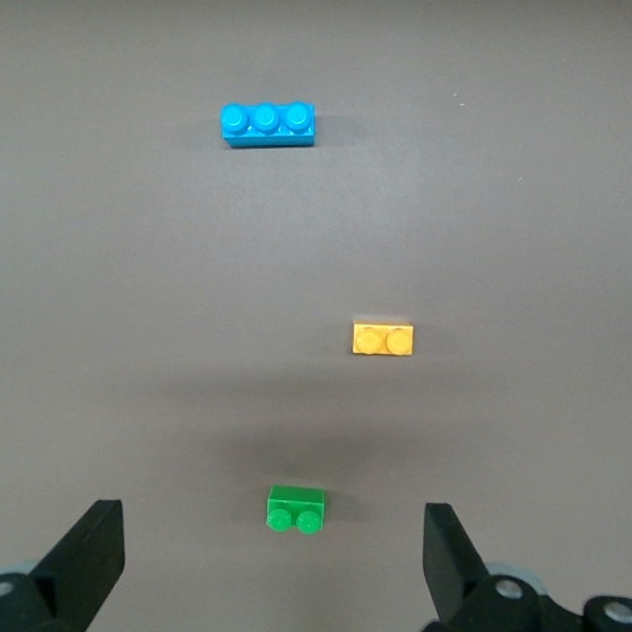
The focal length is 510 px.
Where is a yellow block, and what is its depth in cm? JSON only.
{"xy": [382, 339], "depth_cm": 53.5}
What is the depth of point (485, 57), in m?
0.537
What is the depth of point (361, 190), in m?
0.558
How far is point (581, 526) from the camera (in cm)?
59.7
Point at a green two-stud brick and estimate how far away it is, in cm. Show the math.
Position in the image: (296, 508)
Endpoints: (266, 507), (324, 512)
Span in the image = sqrt((324 - 266)^2 + (512 - 507)^2) = 58 px
Real span ≈ 6.4 cm
Distance = focal length * real span / span in the image = 510 * 6.4 / 58 = 56.3 cm
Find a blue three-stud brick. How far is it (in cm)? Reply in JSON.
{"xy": [266, 123], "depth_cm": 51.0}
